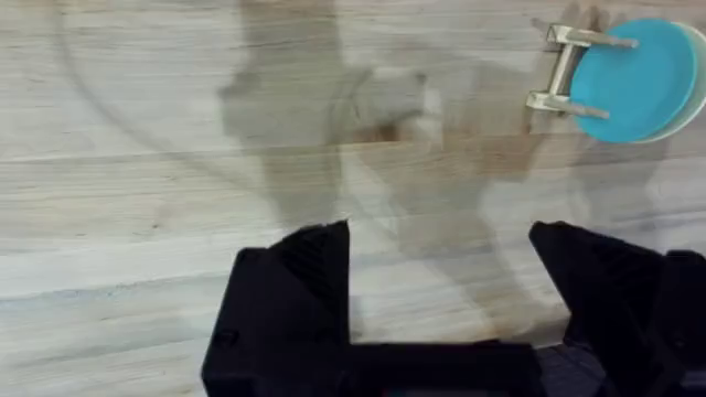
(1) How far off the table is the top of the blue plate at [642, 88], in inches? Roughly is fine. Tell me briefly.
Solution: Its top is 5 inches up.
